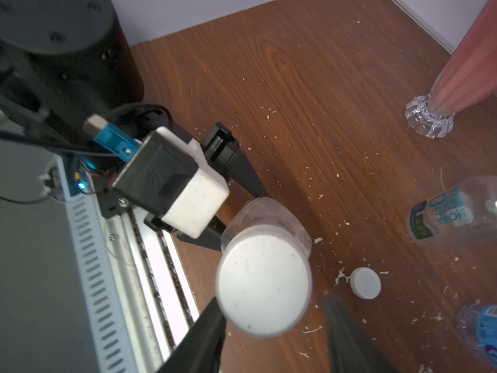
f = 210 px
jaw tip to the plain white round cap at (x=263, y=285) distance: 0.9 inches
